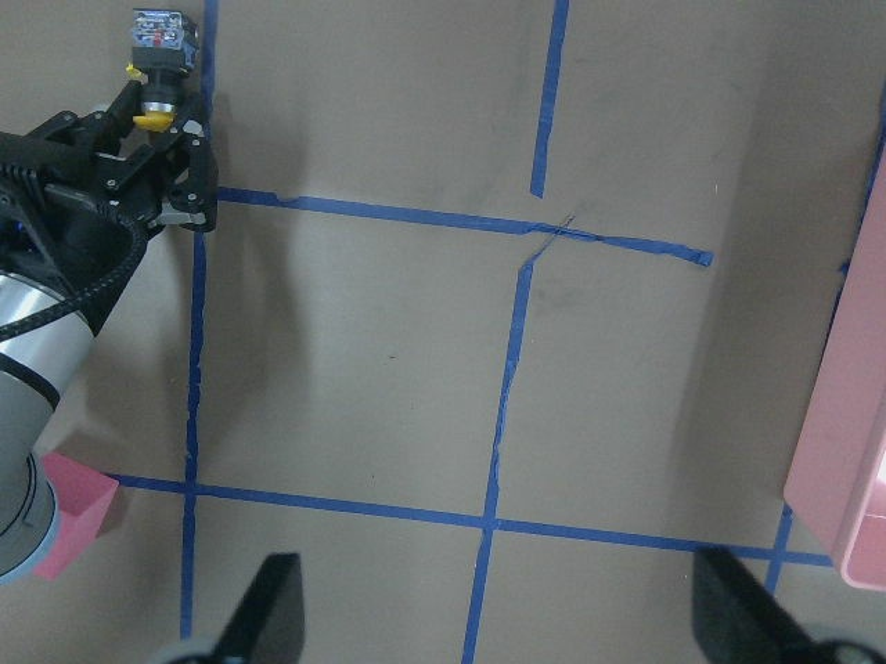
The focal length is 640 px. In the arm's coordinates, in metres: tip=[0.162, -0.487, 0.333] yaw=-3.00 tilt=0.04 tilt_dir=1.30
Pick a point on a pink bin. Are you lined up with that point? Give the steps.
Pink bin: at (835, 490)
Spot straight below the gripper: (472, 349)
Offset right in the image ≈ 0.241 m
Offset up in the image ≈ -0.091 m
Image right, in the arm's axes = (cos(yaw), sin(yaw)) = (cos(-3.00), sin(-3.00)) = (-0.990, -0.141)
Image up, in the arm's axes = (-sin(yaw), cos(yaw)) = (0.141, -0.990)
Move = offset right · image right + offset up · image up = 0.241 · (-0.990, -0.141) + (-0.091) · (0.141, -0.990) = (-0.251, 0.056) m
Target = tip + move = (0.162, -0.487) + (-0.251, 0.056) = (-0.089, -0.431) m
Distance to move = √((-0.251)² + 0.056²) = 0.257 m
Lined up (within 0.02 m)? 0.257 ≥ 0.02, so no
